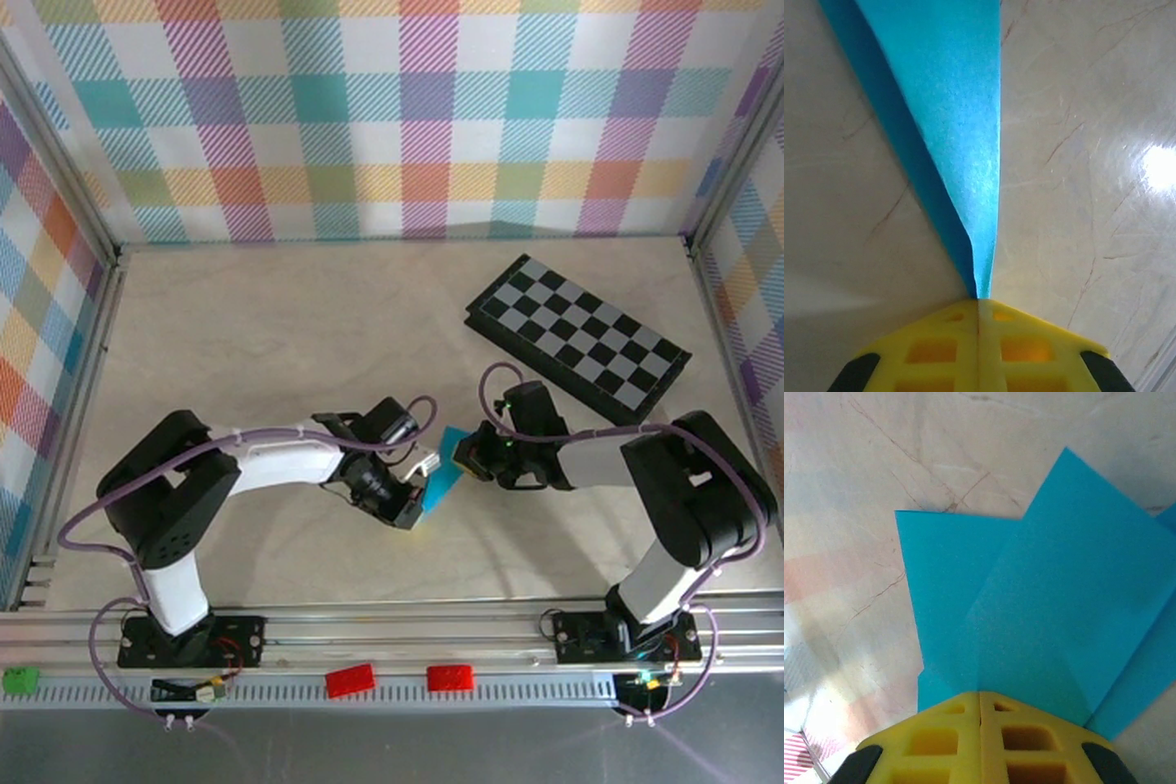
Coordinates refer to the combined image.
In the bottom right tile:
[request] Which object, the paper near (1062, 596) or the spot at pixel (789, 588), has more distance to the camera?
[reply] I'd go with the spot at pixel (789, 588).
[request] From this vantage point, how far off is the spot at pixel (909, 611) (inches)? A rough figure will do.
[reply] 4 in or so.
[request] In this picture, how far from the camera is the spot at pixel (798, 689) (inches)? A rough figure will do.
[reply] I'd estimate 17 in.
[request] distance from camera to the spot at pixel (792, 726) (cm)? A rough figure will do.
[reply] Depth: 65 cm.
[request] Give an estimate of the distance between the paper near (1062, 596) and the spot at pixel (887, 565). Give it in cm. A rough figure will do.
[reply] approx 7 cm
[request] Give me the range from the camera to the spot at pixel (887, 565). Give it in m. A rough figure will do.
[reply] Approximately 0.11 m.
